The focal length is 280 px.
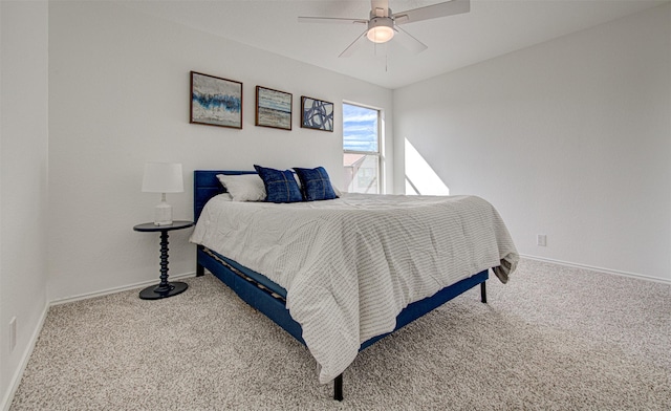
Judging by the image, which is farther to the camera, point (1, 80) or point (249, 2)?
point (249, 2)

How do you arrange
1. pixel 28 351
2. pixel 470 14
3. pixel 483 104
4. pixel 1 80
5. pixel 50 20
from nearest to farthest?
pixel 1 80 < pixel 28 351 < pixel 50 20 < pixel 470 14 < pixel 483 104

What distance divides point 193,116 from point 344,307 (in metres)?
2.57

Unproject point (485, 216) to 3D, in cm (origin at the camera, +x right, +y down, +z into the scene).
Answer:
(109, 8, 206)

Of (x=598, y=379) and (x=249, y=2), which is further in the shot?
(x=249, y=2)

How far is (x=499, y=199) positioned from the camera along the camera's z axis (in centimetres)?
368

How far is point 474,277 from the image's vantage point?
2.02m

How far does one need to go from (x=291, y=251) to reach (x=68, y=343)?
1471mm

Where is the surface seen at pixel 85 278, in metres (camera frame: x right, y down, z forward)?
(-2.07, 0.60, 2.35)

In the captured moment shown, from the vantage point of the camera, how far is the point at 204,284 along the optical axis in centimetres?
262

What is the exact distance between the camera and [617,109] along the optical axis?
9.17 ft

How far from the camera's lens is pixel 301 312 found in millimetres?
1147

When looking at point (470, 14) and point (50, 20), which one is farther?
point (470, 14)

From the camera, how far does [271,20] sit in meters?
2.71

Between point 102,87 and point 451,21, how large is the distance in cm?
320

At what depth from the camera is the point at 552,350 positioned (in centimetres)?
155

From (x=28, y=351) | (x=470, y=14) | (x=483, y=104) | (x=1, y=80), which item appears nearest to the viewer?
(x=1, y=80)

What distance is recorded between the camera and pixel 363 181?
4.70 meters

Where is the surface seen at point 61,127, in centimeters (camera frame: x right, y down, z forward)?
(-215, -61, 223)

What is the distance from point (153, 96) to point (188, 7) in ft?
2.77

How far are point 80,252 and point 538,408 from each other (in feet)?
10.4

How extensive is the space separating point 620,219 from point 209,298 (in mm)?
3924

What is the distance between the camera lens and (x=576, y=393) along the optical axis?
1.24 m
